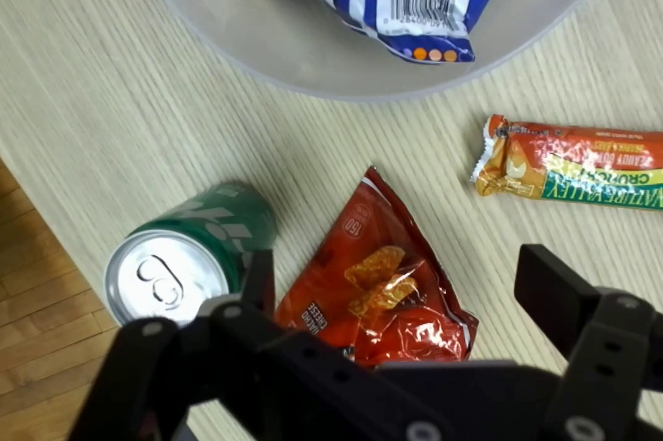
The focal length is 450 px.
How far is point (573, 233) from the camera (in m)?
0.270
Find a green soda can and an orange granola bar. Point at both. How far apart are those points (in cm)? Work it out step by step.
Green soda can: at (219, 224), depth: about 20.3 cm
Orange granola bar: at (590, 170), depth: about 23.6 cm
Gap in the image plane: about 18.9 cm
Depth gap = 23.6 - 20.3 = 3.3 cm
Total distance = sqrt(gap in the image plane^2 + depth gap^2) = sqrt(18.9^2 + 3.3^2) = 19.2 cm
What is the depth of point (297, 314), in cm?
25.8
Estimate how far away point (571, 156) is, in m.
0.235
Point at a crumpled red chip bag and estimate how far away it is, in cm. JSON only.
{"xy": [375, 286], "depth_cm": 22.4}
